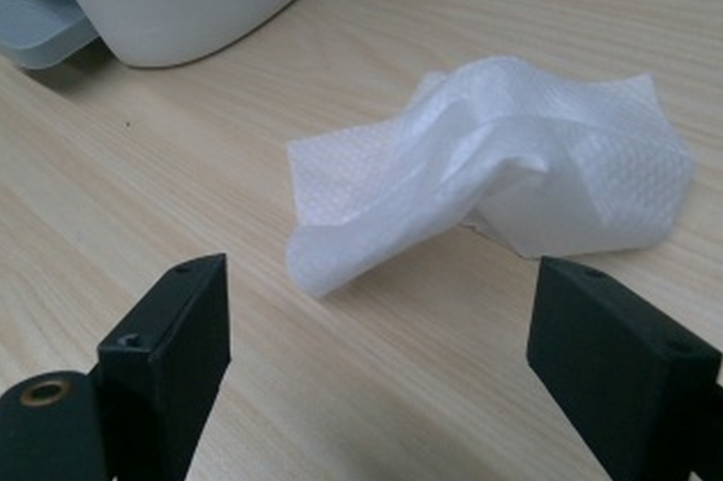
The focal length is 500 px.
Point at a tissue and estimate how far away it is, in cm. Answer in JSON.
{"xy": [500, 171], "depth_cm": 11.3}
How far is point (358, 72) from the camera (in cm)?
21.6
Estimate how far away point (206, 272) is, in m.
0.09
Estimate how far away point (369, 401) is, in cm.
13.9
